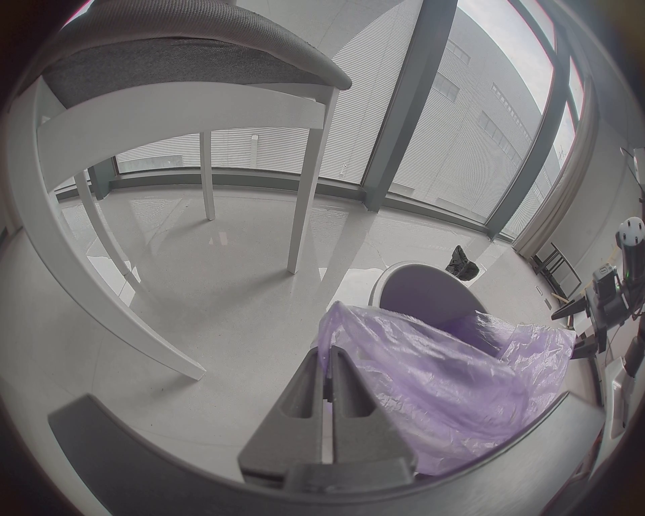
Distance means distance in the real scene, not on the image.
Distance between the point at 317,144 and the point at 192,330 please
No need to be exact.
approx. 17 inches
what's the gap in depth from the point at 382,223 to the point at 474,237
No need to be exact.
approx. 12 inches
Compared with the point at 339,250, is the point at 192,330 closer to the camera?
yes
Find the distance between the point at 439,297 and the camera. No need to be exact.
approx. 9 inches
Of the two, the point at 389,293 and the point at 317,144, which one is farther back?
the point at 317,144
